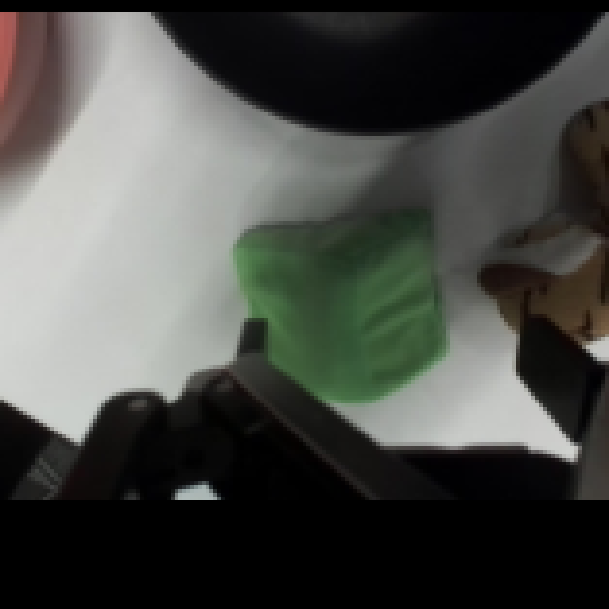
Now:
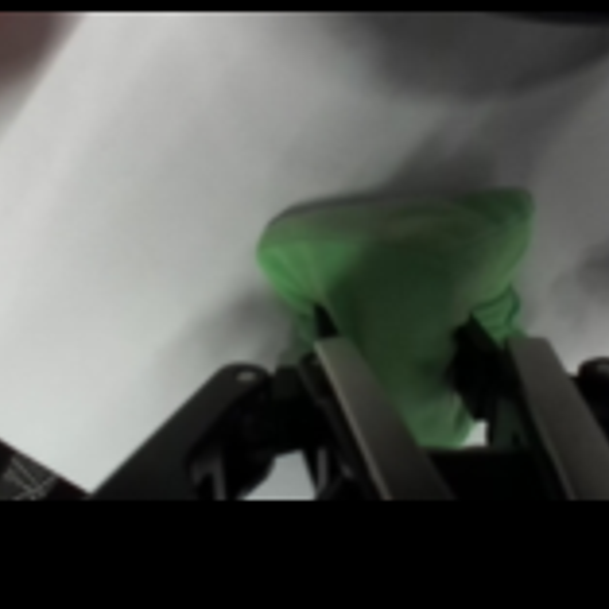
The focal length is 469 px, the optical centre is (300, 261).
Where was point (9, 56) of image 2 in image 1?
[26, 146]
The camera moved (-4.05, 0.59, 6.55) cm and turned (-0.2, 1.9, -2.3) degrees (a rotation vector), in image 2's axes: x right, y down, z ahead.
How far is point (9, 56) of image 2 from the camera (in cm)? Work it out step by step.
In image 1: (26, 146)
Lens distortion: small
With the camera's turn undone = (26, 146) rotated by (0.2, -1.9, 2.3) degrees = (9, 130)
Shift in y = 130 - 56 = 74 px
Pixels from centre = 130 - 261 = -131 px
Depth = (focal length * move down - pixels from centre * move ahead) / shift = (469 * 0.59 - (-131) * 6.55) / 74 = (276.71 - (-858.05)) / 74 = 1134.76 / 74 = 15.3 cm
